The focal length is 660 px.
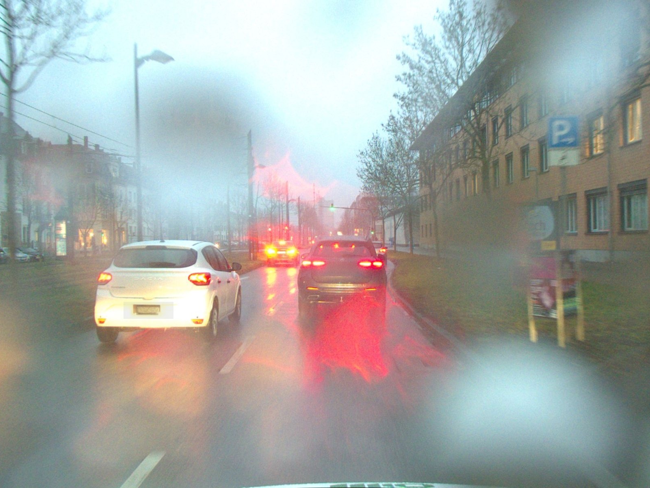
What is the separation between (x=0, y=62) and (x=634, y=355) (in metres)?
11.0

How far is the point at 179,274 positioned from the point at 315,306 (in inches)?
174

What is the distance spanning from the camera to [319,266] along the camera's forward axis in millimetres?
12882

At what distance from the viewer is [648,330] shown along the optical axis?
9.56 metres

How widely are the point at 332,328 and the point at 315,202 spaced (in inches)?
93.3

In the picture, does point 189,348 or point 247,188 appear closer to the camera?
point 189,348

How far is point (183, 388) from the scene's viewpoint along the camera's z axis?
8.87m

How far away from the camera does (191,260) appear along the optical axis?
922 cm

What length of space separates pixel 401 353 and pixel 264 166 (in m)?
32.5

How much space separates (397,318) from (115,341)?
568 centimetres

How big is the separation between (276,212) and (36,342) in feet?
16.3

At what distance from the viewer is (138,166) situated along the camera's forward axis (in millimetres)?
17843

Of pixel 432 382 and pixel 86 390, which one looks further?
pixel 86 390

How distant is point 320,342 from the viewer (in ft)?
41.9

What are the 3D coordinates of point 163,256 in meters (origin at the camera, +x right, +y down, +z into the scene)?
(-2.20, 0.17, 9.04)

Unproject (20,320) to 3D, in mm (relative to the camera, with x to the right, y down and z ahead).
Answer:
(-5253, 1260, 11547)

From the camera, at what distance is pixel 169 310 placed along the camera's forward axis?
894cm

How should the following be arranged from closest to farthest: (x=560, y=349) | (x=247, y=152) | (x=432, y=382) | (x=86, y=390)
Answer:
(x=432, y=382) → (x=560, y=349) → (x=86, y=390) → (x=247, y=152)

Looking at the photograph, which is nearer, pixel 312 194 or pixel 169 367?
pixel 169 367

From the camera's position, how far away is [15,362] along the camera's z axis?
862cm

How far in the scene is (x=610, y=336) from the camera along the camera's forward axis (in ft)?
30.4

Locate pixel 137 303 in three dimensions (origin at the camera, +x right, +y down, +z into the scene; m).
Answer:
(-2.51, 0.76, 8.90)

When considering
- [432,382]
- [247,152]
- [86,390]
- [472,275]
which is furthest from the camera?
[247,152]
